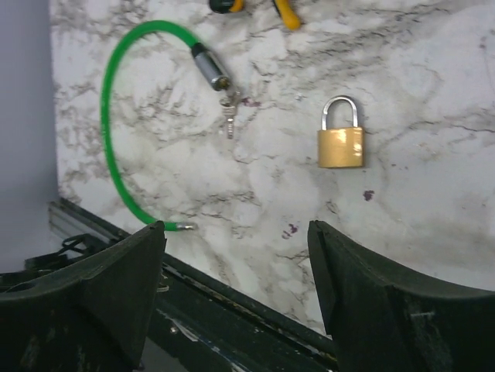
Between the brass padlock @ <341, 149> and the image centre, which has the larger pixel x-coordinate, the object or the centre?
the object
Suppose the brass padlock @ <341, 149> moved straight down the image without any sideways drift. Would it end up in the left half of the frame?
no
